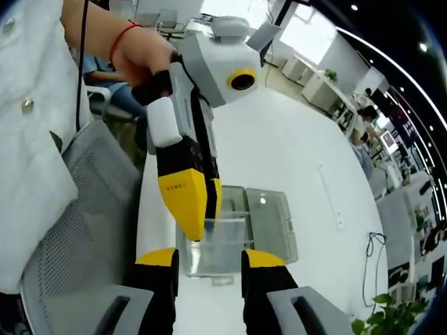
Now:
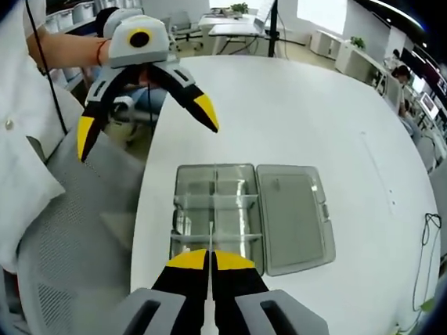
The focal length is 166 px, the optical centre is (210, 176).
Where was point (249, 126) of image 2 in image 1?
[233, 150]
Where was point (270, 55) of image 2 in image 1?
hidden
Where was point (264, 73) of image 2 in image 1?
[247, 99]
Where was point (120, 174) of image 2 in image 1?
[121, 180]
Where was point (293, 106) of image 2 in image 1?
[268, 137]
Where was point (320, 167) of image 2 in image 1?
[287, 192]
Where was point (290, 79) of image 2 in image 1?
[268, 109]
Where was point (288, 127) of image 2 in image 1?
[263, 156]
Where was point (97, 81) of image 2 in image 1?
moved
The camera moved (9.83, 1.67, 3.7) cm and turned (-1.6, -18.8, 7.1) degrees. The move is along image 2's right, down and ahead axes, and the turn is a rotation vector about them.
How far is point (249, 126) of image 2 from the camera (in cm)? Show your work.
In image 1: (233, 150)
Lens distortion: small
With the camera's turn undone = (233, 150) rotated by (1.6, 18.8, -7.1) degrees = (289, 136)
Shift in x = 289 - 249 = 40 px
Pixels from centre = 289 - 210 = 79 px
Depth = (focal length * move right - pixels from centre * move ahead) / shift = (166 * 9.83 - 79 * 3.7) / 40 = (1631.78 - 292.3) / 40 = 1339.48 / 40 = 33.5 cm
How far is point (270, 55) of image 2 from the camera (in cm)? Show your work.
In image 1: hidden, so can't triangulate
Depth: about 69.6 cm
